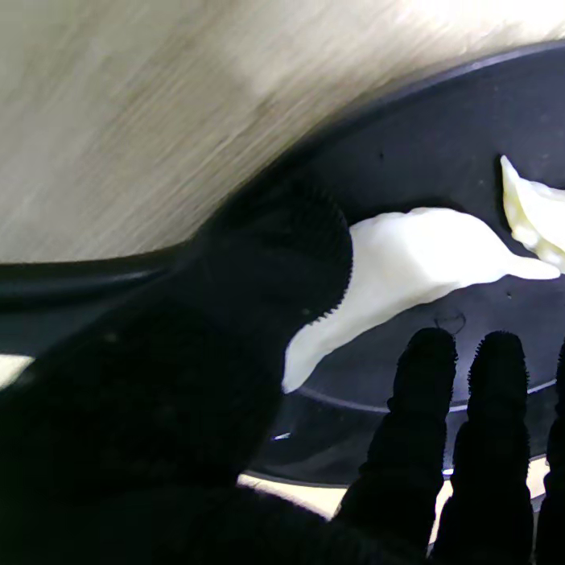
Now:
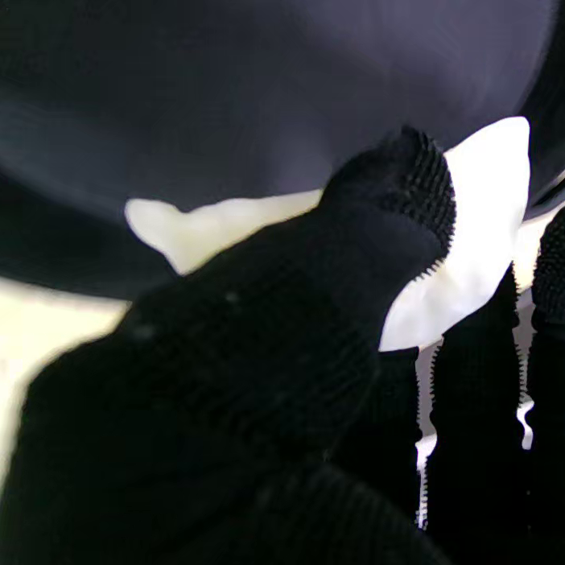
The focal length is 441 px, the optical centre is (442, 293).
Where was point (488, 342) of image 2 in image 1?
moved
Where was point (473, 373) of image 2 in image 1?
moved
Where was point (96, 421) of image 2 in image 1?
on the gripper
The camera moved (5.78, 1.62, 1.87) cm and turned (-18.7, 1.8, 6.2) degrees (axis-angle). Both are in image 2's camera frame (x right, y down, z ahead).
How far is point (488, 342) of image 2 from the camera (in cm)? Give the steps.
Same point in image 1: it moved, so can't triangulate
Depth: about 12.1 cm
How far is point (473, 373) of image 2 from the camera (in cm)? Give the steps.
Same point in image 1: it moved, so can't triangulate
Depth: about 12.0 cm
